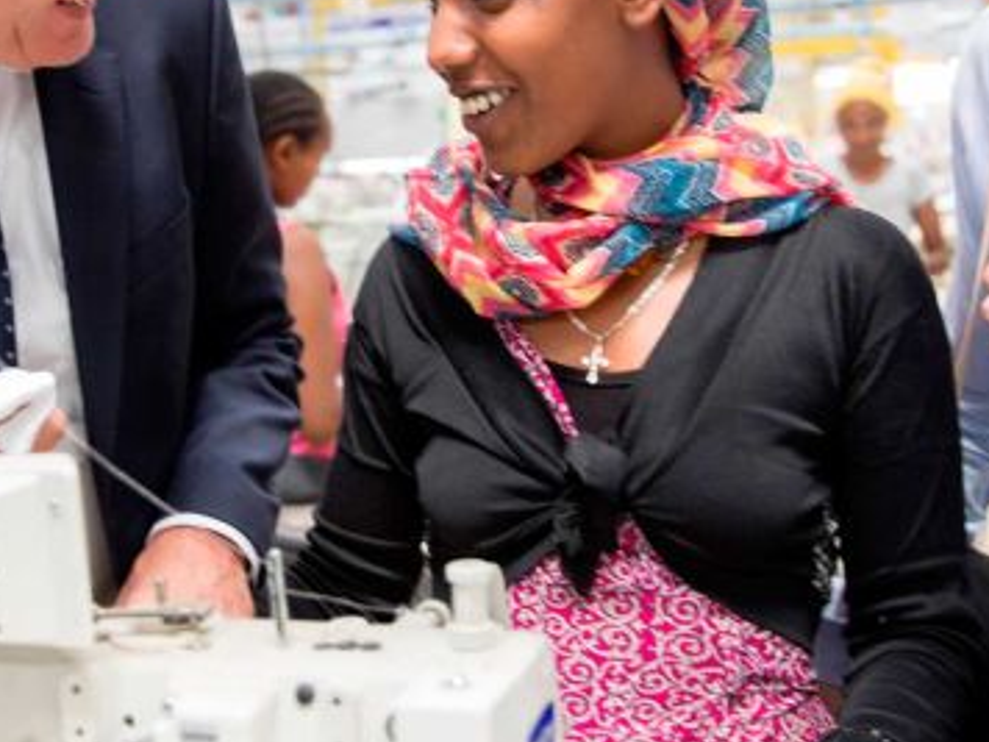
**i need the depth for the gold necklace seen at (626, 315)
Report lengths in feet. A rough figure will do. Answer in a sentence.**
The camera is 5 feet from the gold necklace seen at (626, 315).

